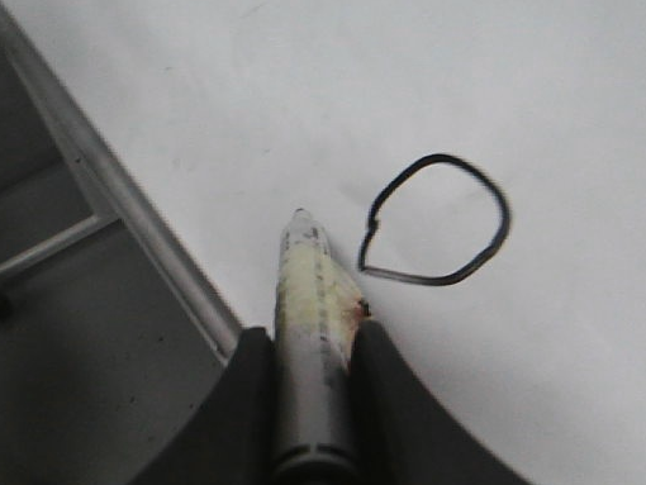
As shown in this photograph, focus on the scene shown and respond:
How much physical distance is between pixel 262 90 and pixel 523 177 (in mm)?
115

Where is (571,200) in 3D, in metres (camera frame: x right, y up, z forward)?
(0.075, 0.013, 0.189)

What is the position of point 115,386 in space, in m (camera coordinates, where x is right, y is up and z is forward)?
(-0.387, -0.269, 1.179)

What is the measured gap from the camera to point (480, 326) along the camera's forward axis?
8.57 inches

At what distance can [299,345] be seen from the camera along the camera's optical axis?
0.388 feet

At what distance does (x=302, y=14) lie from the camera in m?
0.235

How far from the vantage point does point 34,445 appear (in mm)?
1132

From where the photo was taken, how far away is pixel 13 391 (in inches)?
46.24

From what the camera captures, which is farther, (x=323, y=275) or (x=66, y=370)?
(x=66, y=370)

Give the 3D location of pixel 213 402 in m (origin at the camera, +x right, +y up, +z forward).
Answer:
(-0.015, -0.022, 0.088)

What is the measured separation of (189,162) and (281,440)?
0.221 m

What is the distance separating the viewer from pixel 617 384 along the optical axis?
193 millimetres

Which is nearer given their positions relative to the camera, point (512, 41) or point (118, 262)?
point (512, 41)

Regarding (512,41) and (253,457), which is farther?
(512,41)

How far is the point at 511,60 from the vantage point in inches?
7.48

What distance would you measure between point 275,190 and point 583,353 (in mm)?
134

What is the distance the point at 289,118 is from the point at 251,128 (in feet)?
0.075

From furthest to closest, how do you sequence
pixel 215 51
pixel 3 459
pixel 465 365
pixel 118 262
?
pixel 118 262 → pixel 3 459 → pixel 215 51 → pixel 465 365

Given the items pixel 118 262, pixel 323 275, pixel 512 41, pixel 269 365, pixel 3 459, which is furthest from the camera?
pixel 118 262

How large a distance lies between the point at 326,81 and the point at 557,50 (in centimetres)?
8.7

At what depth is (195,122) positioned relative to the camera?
0.287 meters

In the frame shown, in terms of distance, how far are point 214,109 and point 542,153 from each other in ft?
0.487

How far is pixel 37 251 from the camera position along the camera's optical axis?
1.260 m
